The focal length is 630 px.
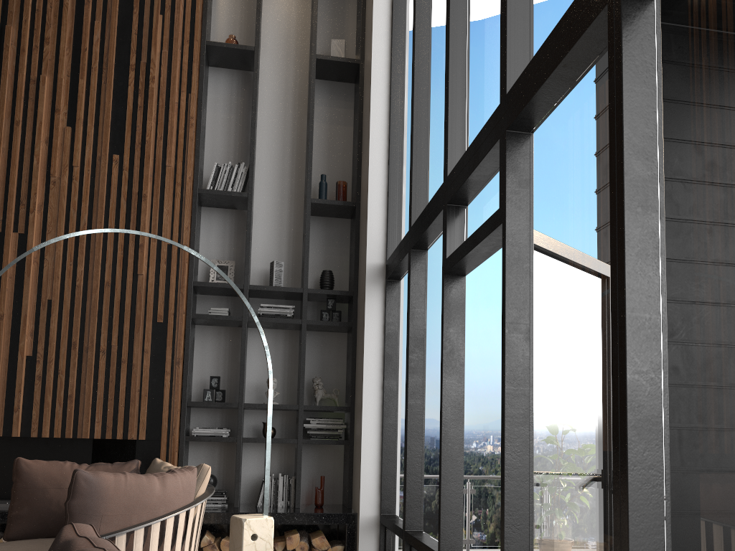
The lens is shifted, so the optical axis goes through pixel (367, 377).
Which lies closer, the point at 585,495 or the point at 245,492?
the point at 585,495

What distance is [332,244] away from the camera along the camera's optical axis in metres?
5.92

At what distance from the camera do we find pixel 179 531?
3273 millimetres

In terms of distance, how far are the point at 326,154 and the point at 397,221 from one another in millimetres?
1305

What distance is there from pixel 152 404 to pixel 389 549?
2.21 meters

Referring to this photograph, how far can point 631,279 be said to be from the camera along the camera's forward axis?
1.71 meters

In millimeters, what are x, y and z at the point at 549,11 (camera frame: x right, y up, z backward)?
(723, 1455, -2498)

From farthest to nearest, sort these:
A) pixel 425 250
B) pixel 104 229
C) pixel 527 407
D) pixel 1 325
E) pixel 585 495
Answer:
pixel 1 325, pixel 425 250, pixel 104 229, pixel 527 407, pixel 585 495

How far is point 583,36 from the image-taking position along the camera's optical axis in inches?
79.0

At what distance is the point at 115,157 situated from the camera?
5.17 m

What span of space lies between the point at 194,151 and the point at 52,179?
118 cm

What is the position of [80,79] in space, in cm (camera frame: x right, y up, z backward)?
(-236, 245, -515)

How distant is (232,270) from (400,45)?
241 centimetres

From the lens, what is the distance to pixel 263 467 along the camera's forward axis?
5.63 m

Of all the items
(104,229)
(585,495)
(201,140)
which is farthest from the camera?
(201,140)

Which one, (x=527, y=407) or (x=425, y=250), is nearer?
(x=527, y=407)

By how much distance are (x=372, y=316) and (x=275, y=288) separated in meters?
0.93

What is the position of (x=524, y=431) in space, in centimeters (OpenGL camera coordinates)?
(63, -22, -252)

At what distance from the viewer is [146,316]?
5079mm

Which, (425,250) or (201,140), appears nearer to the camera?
(425,250)

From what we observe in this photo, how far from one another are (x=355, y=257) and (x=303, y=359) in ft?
3.36

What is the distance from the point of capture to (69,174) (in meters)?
5.11

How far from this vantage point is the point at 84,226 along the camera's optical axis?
506 cm
